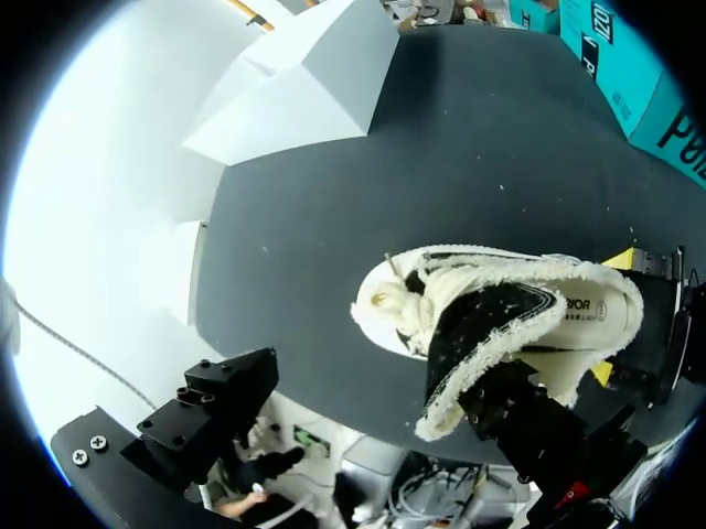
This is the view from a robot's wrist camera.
Quick one: the spot at (341, 220) or the spot at (344, 434), which is farther out from the camera? the spot at (344, 434)
How distant is the spot at (344, 434) from the spot at (452, 149)? 131 cm
depth of the spot at (255, 162) 39 cm
What is the depth value of the spot at (295, 129)? 28 cm
Next, the distance between the spot at (255, 162) and the spot at (295, 129). 16 cm
Which is the more faraway one, the spot at (452, 149) or the spot at (338, 452)? the spot at (338, 452)
How far into the scene is the spot at (342, 284), counting from the camera? 26 cm
